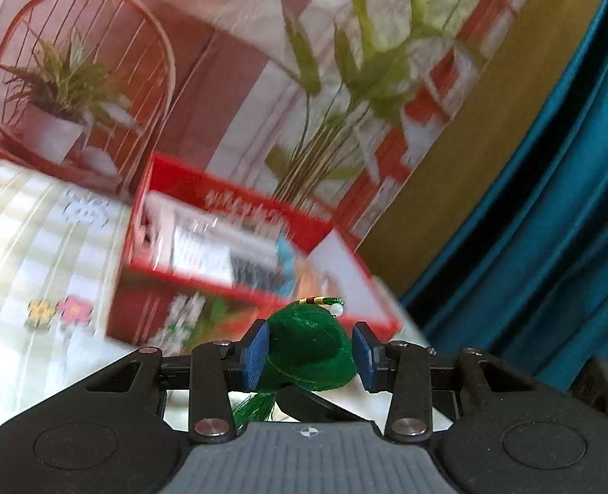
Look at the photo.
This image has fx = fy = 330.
Give the 3D distance separating the teal curtain at pixel (x=585, y=198) and the printed backdrop at pixel (x=244, y=95). Answer: Around 679 millimeters
Determine whether point (x=391, y=127) is positioned farther from the camera than the printed backdrop at pixel (x=244, y=95). (yes/no) Answer: Yes
Can you tell how far the teal curtain at pixel (x=585, y=198) is from the camera? Answer: Around 458 millimeters
At what distance from the camera does point (x=366, y=2) appear? Answer: Around 479 millimeters
Which is further into the scene, point (x=121, y=314) or point (x=93, y=60)? Answer: Point (x=93, y=60)
does point (x=140, y=130) exceed 1300 millimeters in distance from the camera
(yes/no) Answer: No
What's the range from the camera to point (x=287, y=144)? Answer: Around 614 millimeters
Find the depth of point (x=44, y=165). Answer: Around 481 millimeters
